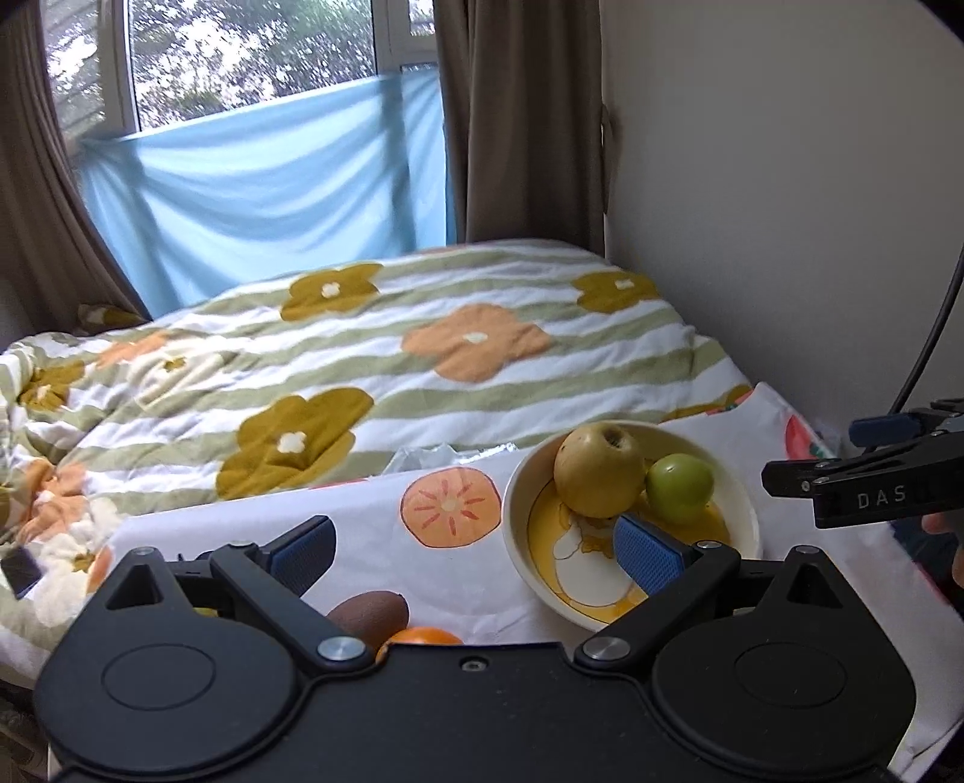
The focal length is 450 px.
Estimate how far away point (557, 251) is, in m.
1.260
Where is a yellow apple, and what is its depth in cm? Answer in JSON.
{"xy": [600, 468], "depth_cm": 31.0}
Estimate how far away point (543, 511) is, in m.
0.347
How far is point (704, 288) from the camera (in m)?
1.029
